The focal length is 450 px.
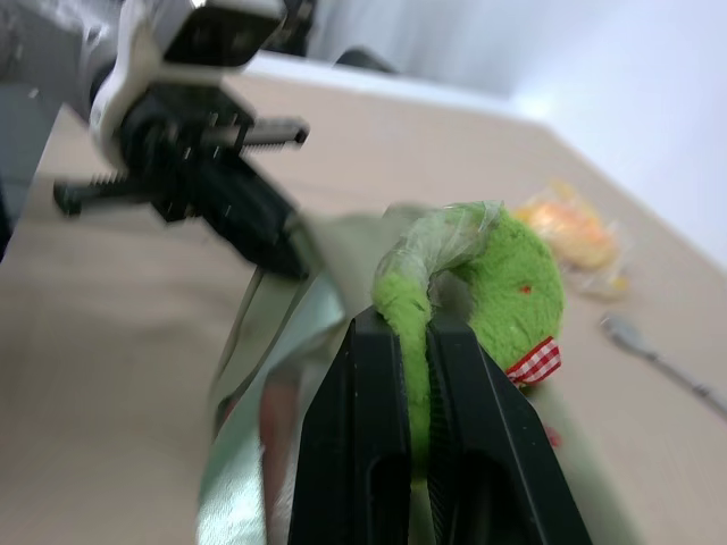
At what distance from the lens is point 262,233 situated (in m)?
0.187

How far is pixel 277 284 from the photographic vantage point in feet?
0.652

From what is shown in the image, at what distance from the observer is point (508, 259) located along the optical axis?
4.51 inches

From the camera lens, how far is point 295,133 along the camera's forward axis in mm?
241

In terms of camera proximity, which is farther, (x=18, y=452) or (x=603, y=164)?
(x=603, y=164)

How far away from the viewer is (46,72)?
222 millimetres

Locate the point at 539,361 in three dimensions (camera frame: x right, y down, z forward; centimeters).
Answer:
(4.6, 2.3, 11.3)

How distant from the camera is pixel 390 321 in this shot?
8.0 cm

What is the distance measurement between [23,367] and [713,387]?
1.650 feet

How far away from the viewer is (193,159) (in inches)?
7.66

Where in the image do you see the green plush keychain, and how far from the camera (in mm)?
[500,291], 114 mm

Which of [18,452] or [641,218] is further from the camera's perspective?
[641,218]

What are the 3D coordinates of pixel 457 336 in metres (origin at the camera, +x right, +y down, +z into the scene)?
(0.017, 0.011, 0.075)

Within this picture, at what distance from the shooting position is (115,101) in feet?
0.611

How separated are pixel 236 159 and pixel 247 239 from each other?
0.139 feet

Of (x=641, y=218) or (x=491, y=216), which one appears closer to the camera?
(x=491, y=216)

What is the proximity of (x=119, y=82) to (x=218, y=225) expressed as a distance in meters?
0.070
